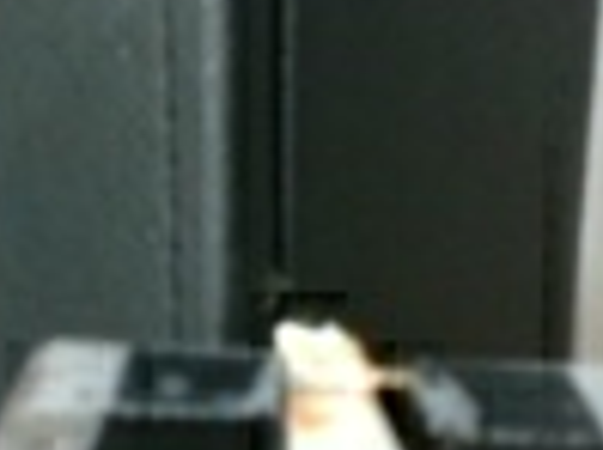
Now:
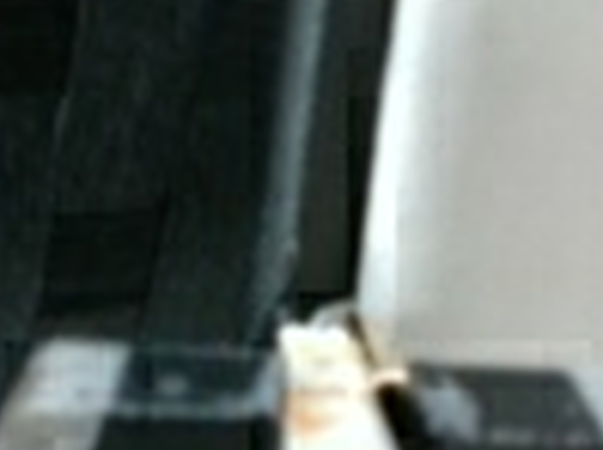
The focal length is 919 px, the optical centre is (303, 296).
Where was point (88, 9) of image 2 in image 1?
out of view
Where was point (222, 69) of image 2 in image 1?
out of view
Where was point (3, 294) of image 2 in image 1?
out of view
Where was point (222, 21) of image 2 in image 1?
out of view
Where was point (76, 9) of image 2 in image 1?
out of view
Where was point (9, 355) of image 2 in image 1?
out of view
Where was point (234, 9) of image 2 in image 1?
out of view
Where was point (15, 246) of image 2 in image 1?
out of view
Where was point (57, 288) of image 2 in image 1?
out of view
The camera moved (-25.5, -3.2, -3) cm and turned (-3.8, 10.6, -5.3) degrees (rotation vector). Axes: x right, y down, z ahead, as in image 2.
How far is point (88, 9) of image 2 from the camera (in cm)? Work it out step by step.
Same point in image 1: out of view, so can't triangulate
Estimated depth ~ 21.0 cm
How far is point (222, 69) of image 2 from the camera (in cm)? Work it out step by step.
Same point in image 1: out of view, so can't triangulate
Estimated depth ~ 24.6 cm
